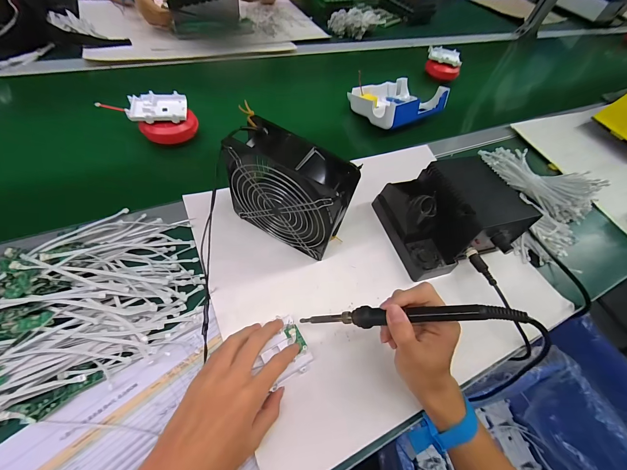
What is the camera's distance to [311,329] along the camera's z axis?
1.132ft

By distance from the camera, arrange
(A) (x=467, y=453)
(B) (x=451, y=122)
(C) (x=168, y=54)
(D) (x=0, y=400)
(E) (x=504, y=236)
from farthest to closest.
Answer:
(B) (x=451, y=122) → (C) (x=168, y=54) → (E) (x=504, y=236) → (A) (x=467, y=453) → (D) (x=0, y=400)

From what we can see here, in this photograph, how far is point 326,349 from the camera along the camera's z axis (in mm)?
339

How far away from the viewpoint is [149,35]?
2.130 feet

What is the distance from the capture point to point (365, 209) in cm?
46.3

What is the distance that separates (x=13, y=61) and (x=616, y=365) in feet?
5.416

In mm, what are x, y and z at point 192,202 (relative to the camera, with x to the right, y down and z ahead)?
(-179, -48, 408)

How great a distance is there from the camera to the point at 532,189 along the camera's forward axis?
51.0 cm

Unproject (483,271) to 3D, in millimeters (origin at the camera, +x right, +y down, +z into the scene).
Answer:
(243, 52, 393)

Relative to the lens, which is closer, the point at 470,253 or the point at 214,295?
the point at 214,295

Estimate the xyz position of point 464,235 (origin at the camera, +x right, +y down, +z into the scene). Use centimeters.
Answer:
(21.6, 0.1, 39.4)

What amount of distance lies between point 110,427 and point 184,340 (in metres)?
0.095

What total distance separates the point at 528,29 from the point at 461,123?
0.480m

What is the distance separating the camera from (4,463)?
0.242m

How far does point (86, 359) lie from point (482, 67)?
5.193 ft

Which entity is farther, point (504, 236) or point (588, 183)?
point (588, 183)

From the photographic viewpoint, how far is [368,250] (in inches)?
16.81

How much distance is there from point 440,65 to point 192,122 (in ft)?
2.102

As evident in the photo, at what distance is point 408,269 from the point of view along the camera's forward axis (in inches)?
16.08

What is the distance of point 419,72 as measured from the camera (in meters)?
0.771

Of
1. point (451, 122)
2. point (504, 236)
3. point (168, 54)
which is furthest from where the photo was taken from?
point (451, 122)

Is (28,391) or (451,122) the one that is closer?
(28,391)

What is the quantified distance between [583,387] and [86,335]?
79.1 centimetres
